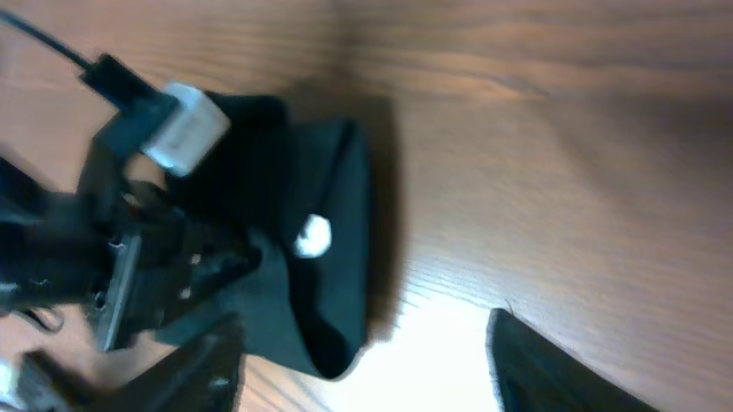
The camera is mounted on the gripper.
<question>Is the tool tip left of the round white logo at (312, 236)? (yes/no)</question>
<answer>no</answer>
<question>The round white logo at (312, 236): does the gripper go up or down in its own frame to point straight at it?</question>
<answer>The gripper should go down.</answer>
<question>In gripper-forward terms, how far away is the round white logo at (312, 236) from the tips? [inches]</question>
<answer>Close to 6.3 in.</answer>
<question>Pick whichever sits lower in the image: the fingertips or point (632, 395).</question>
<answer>Point (632, 395) is lower in the image.</answer>
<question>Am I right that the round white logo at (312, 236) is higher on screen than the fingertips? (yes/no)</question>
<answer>Yes.</answer>
